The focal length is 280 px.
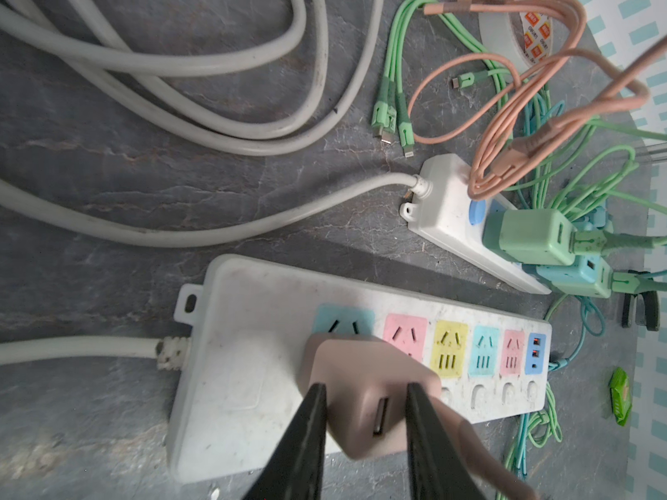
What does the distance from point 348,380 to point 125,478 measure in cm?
10.3

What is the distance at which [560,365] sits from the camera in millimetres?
306

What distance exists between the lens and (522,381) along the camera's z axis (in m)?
0.226

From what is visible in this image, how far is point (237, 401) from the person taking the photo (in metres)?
0.114

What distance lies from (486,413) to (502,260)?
107 millimetres

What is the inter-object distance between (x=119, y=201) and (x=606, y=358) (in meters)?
0.651

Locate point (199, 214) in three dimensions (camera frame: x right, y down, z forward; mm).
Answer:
(-59, -15, 133)

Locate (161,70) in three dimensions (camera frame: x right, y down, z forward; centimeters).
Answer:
(-6.3, -6.3, 11.0)

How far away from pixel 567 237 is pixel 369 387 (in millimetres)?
164

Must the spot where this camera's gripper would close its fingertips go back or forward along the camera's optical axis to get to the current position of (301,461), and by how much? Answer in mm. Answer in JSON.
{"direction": "back", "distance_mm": 29}

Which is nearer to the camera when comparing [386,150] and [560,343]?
[386,150]

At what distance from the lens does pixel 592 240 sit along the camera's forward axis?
0.155m

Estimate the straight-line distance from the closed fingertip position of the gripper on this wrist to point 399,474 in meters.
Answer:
0.149

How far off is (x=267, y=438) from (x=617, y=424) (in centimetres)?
68.4

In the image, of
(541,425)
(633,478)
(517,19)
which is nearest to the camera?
(517,19)

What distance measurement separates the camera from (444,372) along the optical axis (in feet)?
0.568

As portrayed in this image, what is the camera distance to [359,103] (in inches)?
6.72

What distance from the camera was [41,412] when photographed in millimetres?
112

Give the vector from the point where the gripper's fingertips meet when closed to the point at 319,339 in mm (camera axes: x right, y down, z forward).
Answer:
(-16, -12, 26)

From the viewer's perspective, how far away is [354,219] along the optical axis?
0.173m

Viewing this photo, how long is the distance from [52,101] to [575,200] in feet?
0.934

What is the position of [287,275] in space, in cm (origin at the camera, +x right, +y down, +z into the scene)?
(-1.9, 1.0, 12.2)

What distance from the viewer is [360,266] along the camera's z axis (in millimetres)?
176

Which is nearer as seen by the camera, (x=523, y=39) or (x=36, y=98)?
(x=36, y=98)

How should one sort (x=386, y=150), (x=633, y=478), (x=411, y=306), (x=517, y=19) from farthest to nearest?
1. (x=633, y=478)
2. (x=517, y=19)
3. (x=386, y=150)
4. (x=411, y=306)

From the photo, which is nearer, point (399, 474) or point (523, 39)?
point (399, 474)

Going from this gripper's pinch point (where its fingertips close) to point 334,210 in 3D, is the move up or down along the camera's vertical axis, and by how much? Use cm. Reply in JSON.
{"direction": "up", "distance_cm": 7.0}
